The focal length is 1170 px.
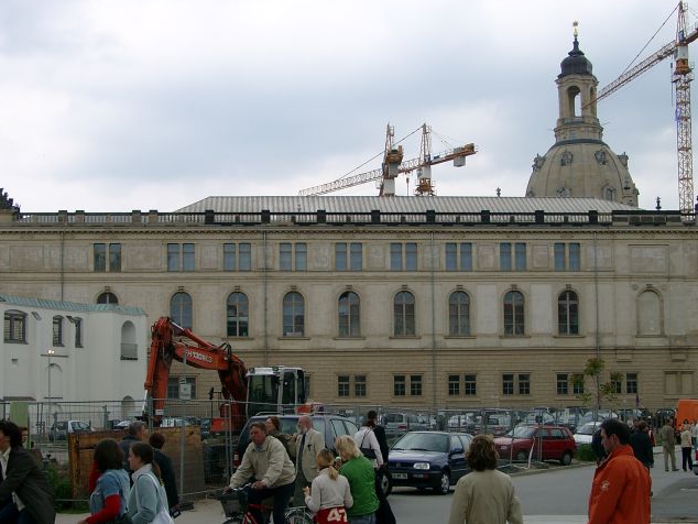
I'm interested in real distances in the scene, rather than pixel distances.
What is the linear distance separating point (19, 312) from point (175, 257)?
25.7 m

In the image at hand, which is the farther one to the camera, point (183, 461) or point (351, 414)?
point (351, 414)

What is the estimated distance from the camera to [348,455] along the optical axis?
1242 cm

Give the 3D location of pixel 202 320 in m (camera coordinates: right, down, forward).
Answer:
(-9.95, 3.99, 78.82)

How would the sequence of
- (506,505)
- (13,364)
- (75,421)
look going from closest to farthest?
(506,505) < (75,421) < (13,364)

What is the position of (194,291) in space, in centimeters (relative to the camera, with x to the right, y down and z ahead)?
(-1048, 198, 7892)

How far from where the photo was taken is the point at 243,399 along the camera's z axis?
3591 centimetres

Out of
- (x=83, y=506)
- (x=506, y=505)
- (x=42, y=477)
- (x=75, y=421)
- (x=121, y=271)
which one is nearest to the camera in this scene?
(x=506, y=505)

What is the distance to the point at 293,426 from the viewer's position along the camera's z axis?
77.7ft

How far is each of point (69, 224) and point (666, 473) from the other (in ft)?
171

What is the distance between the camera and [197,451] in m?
24.5

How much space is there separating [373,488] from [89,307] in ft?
160

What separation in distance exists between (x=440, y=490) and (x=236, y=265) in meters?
52.3

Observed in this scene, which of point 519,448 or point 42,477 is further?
point 519,448

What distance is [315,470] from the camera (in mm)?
17678

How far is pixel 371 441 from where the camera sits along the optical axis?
20.2 m

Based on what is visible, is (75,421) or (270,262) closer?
(75,421)

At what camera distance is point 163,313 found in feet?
255

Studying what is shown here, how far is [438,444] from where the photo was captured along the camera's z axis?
97.1 ft

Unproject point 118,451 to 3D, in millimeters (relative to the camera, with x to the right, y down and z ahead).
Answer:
(-1931, 1589, 9719)

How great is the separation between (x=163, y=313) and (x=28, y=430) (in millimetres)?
54104

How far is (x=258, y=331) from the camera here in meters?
79.0

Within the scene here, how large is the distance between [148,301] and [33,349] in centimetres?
2440
